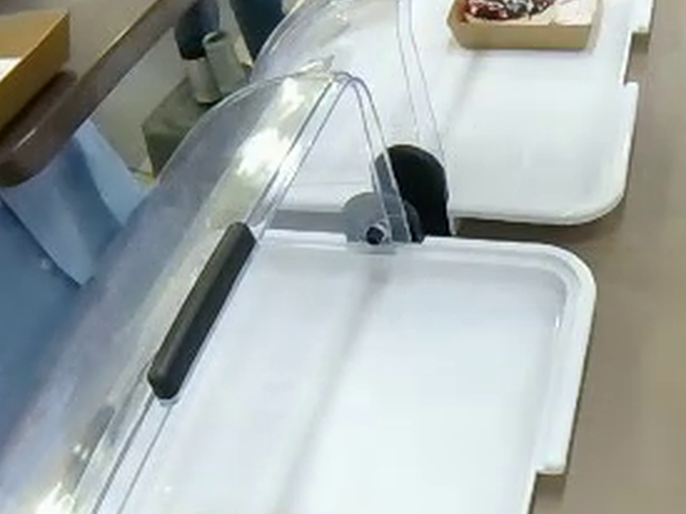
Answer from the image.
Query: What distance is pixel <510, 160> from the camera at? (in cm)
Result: 71
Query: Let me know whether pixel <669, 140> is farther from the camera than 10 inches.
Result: yes
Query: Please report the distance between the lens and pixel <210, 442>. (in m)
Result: 0.57
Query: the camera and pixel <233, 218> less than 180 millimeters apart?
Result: no
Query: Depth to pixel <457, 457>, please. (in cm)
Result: 53
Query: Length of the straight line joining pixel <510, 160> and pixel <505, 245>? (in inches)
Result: 5
